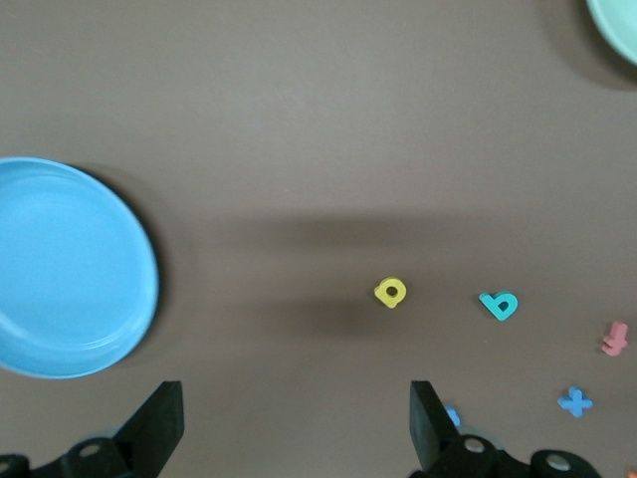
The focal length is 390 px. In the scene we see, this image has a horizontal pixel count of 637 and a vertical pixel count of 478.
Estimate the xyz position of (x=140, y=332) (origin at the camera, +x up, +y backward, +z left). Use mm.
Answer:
(-78, -338, 159)

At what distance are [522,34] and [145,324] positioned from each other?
1.310 ft

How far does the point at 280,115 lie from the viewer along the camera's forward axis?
32.6 cm

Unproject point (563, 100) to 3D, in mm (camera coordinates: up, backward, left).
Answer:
(121, -323, -205)

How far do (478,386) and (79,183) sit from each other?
414mm

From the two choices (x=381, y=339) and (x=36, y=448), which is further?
(x=36, y=448)

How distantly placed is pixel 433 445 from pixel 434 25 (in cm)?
31.3

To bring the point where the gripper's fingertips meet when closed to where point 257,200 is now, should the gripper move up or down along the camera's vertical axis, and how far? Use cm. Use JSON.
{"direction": "up", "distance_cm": 10.0}

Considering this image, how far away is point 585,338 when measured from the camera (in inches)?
14.54

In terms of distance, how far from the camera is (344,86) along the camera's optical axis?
32.1cm

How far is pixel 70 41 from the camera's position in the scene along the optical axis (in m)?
0.314

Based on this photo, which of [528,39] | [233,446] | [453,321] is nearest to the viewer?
[528,39]

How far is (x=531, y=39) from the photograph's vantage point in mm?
313

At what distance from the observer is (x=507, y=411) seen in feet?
1.266

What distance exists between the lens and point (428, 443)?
12.2cm

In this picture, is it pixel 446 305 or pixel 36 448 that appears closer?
pixel 446 305

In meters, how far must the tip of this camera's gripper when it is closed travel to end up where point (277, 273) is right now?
0.196

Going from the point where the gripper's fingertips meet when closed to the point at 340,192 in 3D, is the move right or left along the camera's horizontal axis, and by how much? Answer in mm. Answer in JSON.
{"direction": "right", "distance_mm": 27}

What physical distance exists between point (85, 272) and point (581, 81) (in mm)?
462

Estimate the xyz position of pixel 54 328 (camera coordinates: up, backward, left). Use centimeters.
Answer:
(-7.9, -35.7, 25.0)

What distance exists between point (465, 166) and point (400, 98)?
0.082 metres

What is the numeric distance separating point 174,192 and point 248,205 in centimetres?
6.6

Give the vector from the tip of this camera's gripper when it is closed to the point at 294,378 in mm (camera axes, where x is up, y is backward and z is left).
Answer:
(-71, -213, 17)

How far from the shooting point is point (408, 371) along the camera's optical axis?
1.235 feet

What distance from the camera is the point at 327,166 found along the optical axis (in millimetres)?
335

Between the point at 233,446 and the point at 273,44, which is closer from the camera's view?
the point at 273,44

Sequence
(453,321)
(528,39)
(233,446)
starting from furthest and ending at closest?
(233,446)
(453,321)
(528,39)
